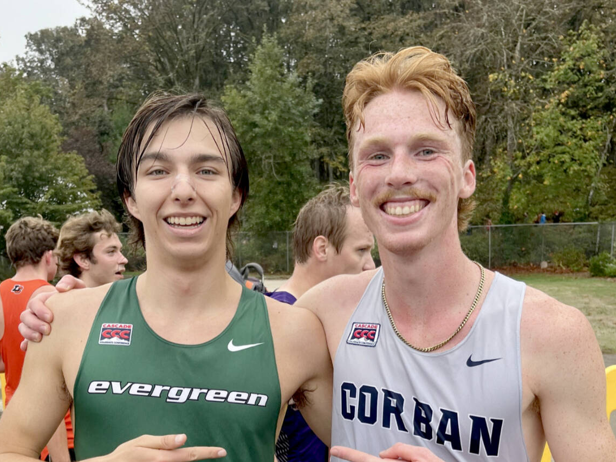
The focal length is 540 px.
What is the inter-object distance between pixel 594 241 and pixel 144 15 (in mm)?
27908

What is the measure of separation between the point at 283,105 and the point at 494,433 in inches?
956

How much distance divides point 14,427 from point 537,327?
6.26 feet

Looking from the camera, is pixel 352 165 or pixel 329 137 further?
pixel 329 137

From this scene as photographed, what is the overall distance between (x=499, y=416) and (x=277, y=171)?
79.2ft

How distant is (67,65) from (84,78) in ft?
38.5

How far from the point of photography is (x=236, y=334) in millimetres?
2064

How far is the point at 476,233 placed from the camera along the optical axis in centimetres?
2198

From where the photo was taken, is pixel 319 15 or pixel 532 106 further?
pixel 319 15

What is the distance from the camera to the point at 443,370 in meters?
1.96

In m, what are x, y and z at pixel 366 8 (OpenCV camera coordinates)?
(3.17, -12.07, 29.19)

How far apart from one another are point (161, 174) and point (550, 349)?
1554 mm

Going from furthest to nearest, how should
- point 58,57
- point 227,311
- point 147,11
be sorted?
point 58,57 > point 147,11 > point 227,311

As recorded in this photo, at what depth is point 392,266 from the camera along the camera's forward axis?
2130 mm

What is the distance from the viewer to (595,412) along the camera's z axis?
181 centimetres

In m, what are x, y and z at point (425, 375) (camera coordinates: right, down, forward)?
(0.43, 0.53, 1.98)

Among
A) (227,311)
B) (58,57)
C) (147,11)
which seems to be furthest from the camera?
(58,57)

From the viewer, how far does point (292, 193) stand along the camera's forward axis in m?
25.5

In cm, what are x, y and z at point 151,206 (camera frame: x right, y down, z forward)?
(-60, -9, 204)

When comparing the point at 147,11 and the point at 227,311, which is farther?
the point at 147,11

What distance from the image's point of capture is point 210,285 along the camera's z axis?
7.09ft

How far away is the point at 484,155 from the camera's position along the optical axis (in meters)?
23.5

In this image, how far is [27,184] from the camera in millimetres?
24852
